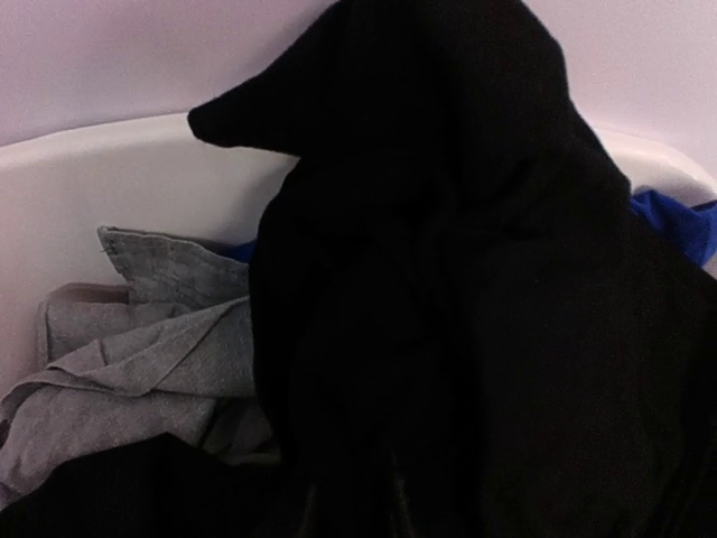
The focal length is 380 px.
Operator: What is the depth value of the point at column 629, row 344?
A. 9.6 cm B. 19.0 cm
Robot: A
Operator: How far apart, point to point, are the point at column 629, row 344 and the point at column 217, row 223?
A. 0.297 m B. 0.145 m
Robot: B
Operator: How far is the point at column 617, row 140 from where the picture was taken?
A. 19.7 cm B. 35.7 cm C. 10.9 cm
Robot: C
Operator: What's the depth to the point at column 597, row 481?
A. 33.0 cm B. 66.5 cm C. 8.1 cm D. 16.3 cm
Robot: C
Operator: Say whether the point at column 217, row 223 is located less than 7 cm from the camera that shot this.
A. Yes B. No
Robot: B
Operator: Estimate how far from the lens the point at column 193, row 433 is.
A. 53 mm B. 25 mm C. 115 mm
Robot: C
